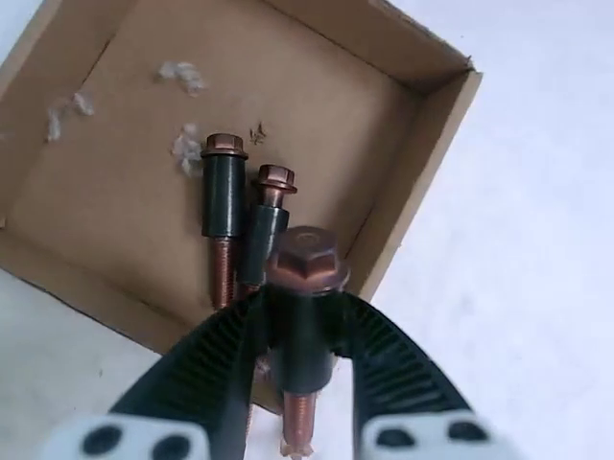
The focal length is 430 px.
the spot at pixel (x=196, y=369) vs the spot at pixel (x=314, y=56) farther: spot at pixel (x=314, y=56)
distance from camera to the sleeved bolt at (x=305, y=273) (mm): 106
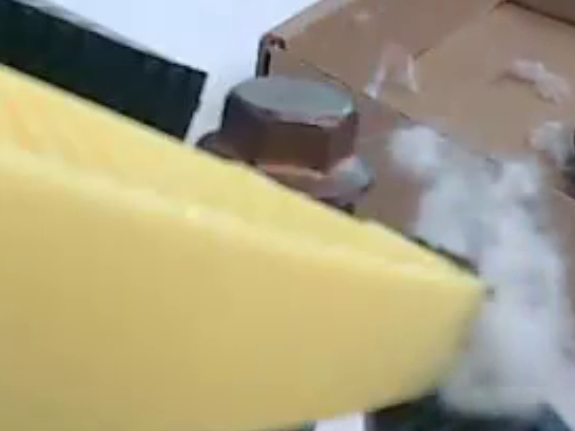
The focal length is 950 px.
the spot at pixel (x=102, y=53) vs the spot at pixel (x=544, y=75) farther: spot at pixel (x=544, y=75)
distance from camera to the spot at pixel (x=447, y=32) (mm): 317
